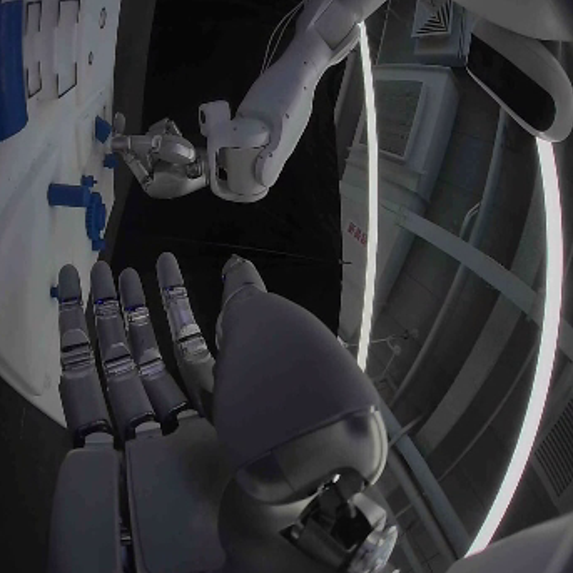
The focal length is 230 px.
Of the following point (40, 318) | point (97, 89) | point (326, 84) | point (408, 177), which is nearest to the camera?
point (40, 318)

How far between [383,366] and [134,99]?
299.3cm

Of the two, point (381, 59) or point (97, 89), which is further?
point (381, 59)

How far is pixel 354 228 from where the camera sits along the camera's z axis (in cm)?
286.6

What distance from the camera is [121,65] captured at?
0.773ft

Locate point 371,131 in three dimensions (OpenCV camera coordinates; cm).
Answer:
(71.9, -97.1, 160.6)

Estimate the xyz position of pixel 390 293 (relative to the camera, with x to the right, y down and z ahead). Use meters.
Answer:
(1.268, 0.068, 2.649)

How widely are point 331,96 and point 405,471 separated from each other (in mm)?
2925

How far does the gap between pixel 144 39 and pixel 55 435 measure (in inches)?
25.74

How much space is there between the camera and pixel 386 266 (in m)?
2.44

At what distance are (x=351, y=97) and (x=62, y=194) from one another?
3383 millimetres

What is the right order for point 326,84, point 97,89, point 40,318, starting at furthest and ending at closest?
point 326,84 → point 97,89 → point 40,318

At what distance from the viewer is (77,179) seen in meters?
0.17

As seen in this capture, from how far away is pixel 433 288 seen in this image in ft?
7.30

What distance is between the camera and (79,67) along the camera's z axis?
0.348 feet

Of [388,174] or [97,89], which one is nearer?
[97,89]

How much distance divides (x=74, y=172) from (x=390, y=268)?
106.99 inches

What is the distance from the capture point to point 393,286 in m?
2.62

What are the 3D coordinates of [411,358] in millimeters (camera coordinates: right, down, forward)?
(1461, 648, 2396)

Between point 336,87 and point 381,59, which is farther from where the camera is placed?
point 381,59

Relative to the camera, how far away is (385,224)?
240.8 cm

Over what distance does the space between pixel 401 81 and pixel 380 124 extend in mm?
528

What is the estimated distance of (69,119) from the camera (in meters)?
0.12
